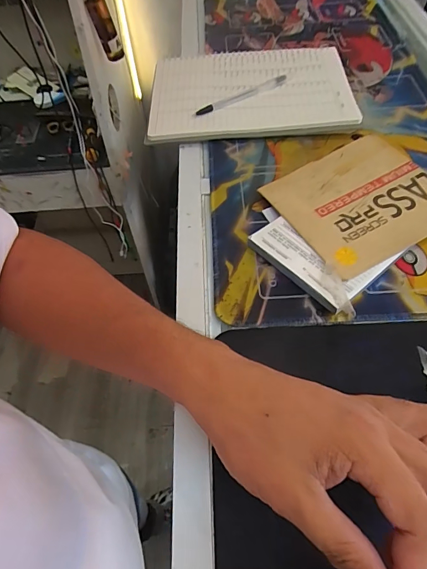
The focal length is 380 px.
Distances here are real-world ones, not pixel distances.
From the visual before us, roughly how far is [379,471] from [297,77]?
0.508 m

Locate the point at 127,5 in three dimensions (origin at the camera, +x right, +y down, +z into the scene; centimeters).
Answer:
(-26.7, -86.5, 117.0)

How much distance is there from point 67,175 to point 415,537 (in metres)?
0.949

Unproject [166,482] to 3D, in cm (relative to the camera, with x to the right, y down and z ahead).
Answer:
(-14.9, 63.1, 120.4)

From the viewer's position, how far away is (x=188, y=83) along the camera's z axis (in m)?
0.536

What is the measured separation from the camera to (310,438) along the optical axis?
19.4cm

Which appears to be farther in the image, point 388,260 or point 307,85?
point 307,85

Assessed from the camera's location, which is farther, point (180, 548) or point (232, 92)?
point (232, 92)

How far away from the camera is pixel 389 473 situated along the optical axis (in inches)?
7.21

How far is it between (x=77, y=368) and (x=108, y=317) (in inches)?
49.75

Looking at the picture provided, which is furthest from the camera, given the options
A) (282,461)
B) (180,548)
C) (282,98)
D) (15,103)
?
(15,103)

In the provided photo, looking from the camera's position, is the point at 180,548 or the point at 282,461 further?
the point at 180,548

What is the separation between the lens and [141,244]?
3.708ft

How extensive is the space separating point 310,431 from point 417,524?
6.0 centimetres

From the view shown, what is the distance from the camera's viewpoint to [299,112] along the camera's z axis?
47.4cm

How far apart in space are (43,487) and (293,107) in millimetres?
477

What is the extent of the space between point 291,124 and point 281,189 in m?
0.116

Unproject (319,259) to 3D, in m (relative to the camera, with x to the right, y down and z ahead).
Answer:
(0.097, -0.023, 0.349)

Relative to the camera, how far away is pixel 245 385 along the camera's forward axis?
8.59 inches

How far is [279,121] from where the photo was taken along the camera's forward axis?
46.6cm

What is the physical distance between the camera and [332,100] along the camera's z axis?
0.485 meters

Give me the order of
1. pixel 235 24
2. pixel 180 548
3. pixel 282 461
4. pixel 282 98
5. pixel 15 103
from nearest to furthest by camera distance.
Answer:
pixel 282 461 → pixel 180 548 → pixel 282 98 → pixel 235 24 → pixel 15 103

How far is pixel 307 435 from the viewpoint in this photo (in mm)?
194
